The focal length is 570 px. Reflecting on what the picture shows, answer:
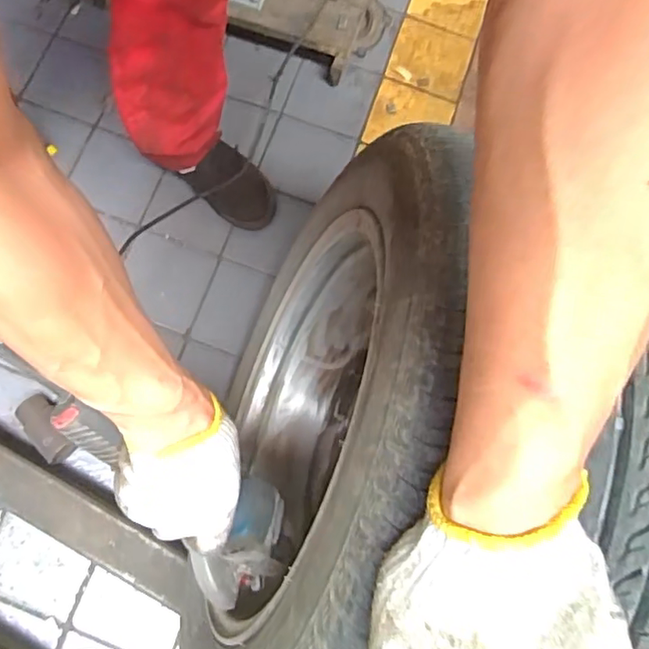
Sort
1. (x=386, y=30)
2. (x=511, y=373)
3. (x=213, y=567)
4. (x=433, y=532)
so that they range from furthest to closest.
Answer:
(x=386, y=30) > (x=213, y=567) > (x=433, y=532) > (x=511, y=373)

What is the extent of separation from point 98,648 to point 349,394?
20.10 inches

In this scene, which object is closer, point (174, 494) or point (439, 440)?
point (439, 440)

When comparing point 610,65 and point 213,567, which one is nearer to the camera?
point 610,65

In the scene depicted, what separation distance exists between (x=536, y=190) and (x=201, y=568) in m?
0.471

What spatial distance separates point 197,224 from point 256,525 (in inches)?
24.54

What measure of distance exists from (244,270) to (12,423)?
0.448 m

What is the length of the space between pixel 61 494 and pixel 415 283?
0.627 m

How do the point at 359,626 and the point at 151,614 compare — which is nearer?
the point at 359,626

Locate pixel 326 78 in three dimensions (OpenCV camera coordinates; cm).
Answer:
(-0.4, -47.0, 110.4)

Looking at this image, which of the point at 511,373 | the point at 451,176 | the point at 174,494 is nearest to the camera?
the point at 511,373

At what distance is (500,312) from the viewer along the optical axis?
235mm

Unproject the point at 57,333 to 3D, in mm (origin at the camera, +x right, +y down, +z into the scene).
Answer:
(-142, 5, 284)

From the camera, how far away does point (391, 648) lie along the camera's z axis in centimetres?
27.5

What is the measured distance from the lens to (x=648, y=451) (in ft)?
1.129

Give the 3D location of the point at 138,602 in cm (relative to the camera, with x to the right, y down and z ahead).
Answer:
(-27.9, 41.2, 81.9)

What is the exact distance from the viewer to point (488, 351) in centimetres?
24.2

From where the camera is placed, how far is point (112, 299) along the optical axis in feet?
1.019

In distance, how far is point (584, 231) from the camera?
0.207 m

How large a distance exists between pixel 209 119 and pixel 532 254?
0.794 metres

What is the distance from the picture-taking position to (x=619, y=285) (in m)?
0.213

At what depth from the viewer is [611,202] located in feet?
0.663

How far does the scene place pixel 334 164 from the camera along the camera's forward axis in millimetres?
1104
